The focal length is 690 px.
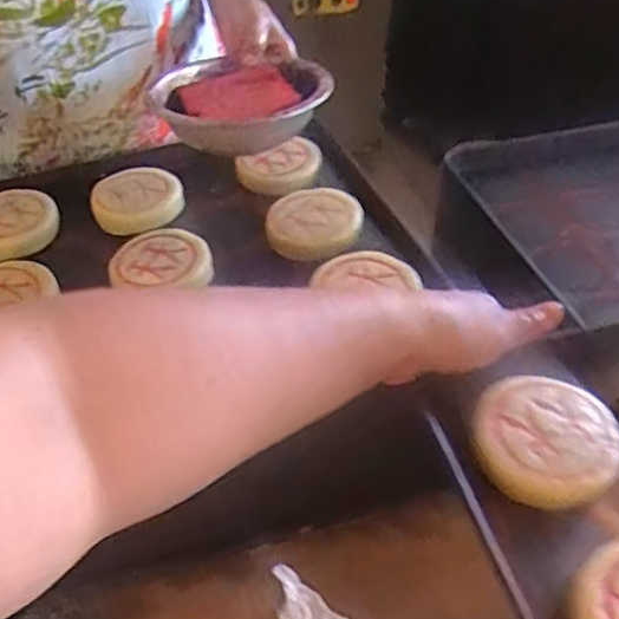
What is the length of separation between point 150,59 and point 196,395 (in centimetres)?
63.4

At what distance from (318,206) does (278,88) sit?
0.129m

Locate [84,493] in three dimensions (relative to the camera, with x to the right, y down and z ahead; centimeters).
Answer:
(-9.1, 7.4, 27.8)

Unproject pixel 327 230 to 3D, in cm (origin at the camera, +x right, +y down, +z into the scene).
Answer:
(1.9, -8.3, 73.4)

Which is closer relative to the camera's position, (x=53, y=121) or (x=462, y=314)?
(x=462, y=314)

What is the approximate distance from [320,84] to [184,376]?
0.470m

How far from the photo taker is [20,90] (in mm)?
772

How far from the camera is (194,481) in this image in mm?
343

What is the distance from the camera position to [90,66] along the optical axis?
2.653 feet

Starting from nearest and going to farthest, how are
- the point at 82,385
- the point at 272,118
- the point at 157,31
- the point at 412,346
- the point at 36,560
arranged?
the point at 36,560 < the point at 82,385 < the point at 412,346 < the point at 272,118 < the point at 157,31

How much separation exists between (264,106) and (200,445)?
0.448 m

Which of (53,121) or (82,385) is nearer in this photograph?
(82,385)

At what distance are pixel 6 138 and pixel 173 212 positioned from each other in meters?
0.239

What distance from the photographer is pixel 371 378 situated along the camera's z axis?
0.418 metres

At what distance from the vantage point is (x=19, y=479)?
0.807ft

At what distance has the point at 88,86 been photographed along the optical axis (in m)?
0.825

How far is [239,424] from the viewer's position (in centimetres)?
34.7

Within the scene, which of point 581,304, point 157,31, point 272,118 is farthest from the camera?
point 157,31

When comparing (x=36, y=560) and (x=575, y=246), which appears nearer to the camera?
(x=36, y=560)

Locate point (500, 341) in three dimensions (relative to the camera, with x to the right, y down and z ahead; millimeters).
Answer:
(124, 21, 454)

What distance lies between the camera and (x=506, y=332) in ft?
1.498

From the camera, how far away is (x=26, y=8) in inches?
29.50
